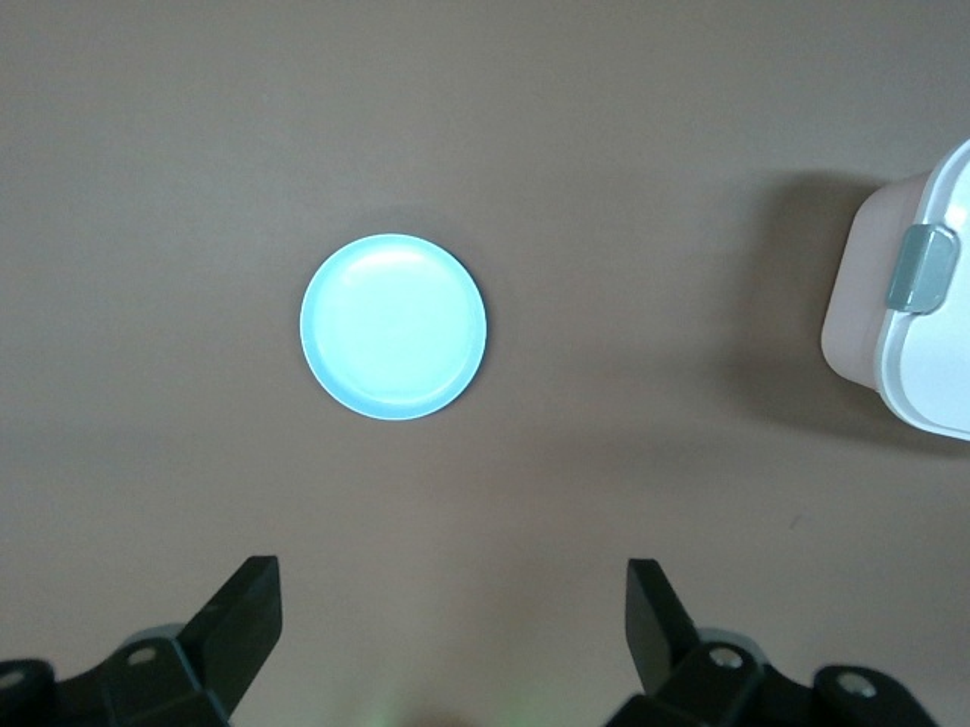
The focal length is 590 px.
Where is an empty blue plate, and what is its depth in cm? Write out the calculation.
Position in the image: (394, 326)
Endpoints: (299, 327), (487, 327)
Apparent size = 487 − 299 = 188 px
True size ≈ 18.8 cm
Distance = focal length × true size ÷ apparent size = 590 × 18.8 ÷ 188 = 59.0 cm
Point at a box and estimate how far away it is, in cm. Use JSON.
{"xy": [925, 326], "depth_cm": 44.2}
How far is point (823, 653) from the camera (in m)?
0.652
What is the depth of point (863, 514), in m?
0.626
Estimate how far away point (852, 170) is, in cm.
57.1
